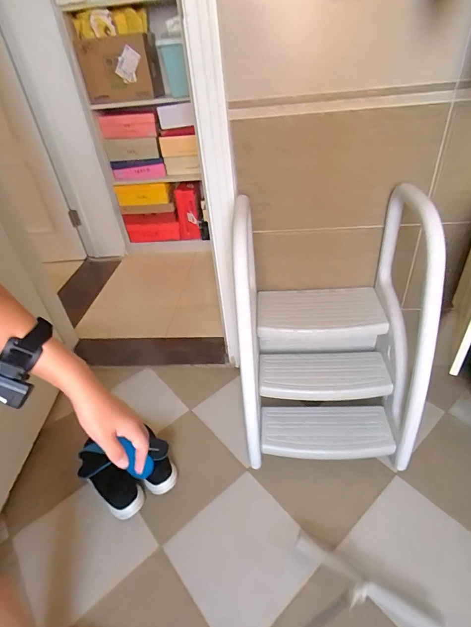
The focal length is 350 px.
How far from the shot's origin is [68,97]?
1.721 m

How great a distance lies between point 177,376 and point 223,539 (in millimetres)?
624

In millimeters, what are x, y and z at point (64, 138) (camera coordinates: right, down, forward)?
(-895, -916, 1841)

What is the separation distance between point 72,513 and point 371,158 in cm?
123.6

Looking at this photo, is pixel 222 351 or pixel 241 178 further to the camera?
pixel 222 351

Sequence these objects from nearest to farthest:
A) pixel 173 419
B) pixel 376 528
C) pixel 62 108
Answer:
pixel 376 528
pixel 173 419
pixel 62 108

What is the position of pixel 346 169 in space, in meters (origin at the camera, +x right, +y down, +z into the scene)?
(0.283, -0.369, 0.899)

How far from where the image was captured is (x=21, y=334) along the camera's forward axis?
39.3cm

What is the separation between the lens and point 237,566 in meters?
0.822

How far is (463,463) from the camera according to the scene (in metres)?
0.984

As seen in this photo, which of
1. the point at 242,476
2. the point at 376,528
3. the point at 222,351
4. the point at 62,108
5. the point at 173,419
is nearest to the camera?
the point at 376,528

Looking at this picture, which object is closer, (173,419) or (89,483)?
(89,483)

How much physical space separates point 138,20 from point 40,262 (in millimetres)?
1242

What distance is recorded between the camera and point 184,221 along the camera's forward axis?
2.016 m

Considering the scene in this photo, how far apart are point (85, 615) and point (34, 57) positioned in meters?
2.120

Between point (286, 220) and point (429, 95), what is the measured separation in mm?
413

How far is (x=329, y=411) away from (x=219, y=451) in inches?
14.05

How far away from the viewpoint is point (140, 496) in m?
0.968

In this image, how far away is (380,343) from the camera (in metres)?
1.016

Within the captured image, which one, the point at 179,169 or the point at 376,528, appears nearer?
the point at 376,528

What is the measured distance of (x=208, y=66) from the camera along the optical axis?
2.662 feet

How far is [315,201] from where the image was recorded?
95.5 cm

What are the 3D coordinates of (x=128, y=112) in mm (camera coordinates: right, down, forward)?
(-524, -989, 1729)
